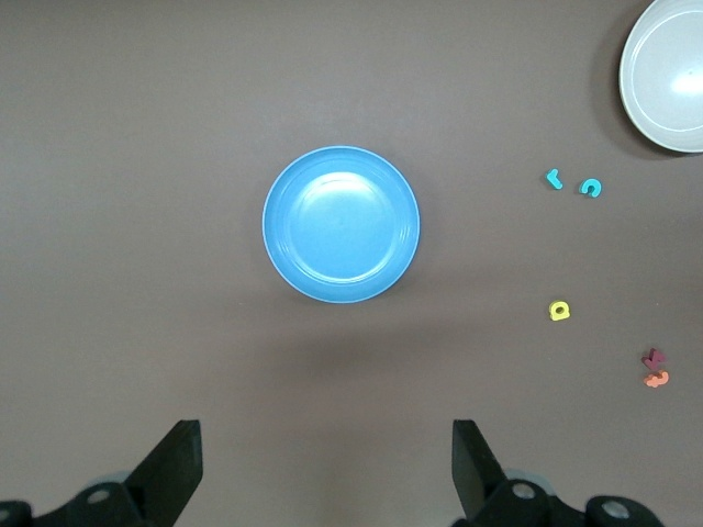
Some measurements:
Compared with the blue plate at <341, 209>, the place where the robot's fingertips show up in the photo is lower.
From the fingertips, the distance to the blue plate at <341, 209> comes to 411 millimeters.
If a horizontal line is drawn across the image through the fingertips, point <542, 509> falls below it.
